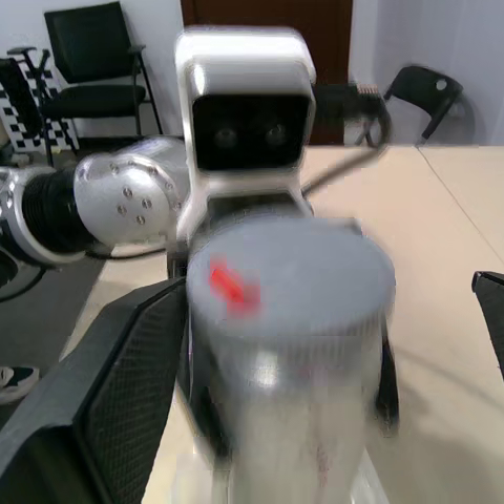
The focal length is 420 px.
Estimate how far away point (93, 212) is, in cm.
23.8
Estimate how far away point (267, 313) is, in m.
0.081
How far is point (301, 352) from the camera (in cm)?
7.8
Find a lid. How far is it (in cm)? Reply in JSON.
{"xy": [270, 278], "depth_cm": 9.0}
